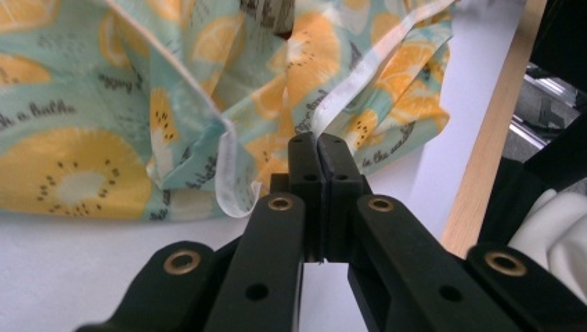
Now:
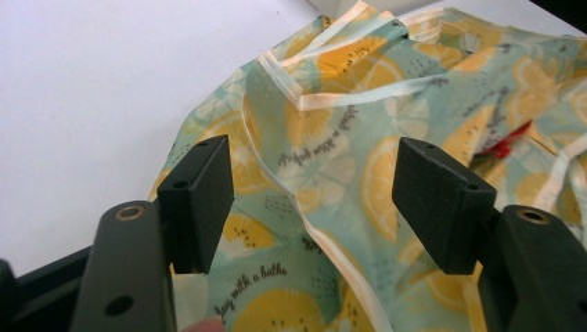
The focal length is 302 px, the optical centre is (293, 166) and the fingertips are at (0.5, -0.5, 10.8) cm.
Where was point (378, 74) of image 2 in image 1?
out of view
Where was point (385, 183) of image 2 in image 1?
out of view
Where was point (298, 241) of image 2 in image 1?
[91, 77]
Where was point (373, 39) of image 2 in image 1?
out of view
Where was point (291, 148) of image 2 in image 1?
out of view
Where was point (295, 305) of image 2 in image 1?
[94, 145]
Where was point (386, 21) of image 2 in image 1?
out of view
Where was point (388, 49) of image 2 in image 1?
out of view
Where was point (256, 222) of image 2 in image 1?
[21, 58]
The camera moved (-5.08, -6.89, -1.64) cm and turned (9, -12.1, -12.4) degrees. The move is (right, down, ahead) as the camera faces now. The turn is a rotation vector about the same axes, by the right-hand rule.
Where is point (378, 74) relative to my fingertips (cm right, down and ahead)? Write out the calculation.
Match in image 1: out of view, so can't triangulate
Estimated depth ≈ 16.9 cm
Right of the camera = (x - centre x) · depth / focal length = (378 - 293) · 16.9 / 302 = 4.8 cm
Down from the camera = (y - centre y) · depth / focal length = (74 - 166) · 16.9 / 302 = -5.1 cm
From the fingertips = (right, down, depth) - fingertips = (4.8, -5.1, 16.9) - (0.5, -0.5, 10.8) = (4.3, -4.6, 6.1) cm
Between the fingers? no
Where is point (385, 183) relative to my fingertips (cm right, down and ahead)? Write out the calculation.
Match in image 1: out of view, so can't triangulate
Estimated depth ≈ 13.6 cm
Right of the camera = (x - centre x) · depth / focal length = (385 - 293) · 13.6 / 302 = 4.1 cm
Down from the camera = (y - centre y) · depth / focal length = (183 - 166) · 13.6 / 302 = 0.8 cm
From the fingertips = (right, down, depth) - fingertips = (4.1, 0.8, 13.6) - (0.5, -0.5, 10.8) = (3.6, 1.3, 2.8) cm
Between the fingers? no
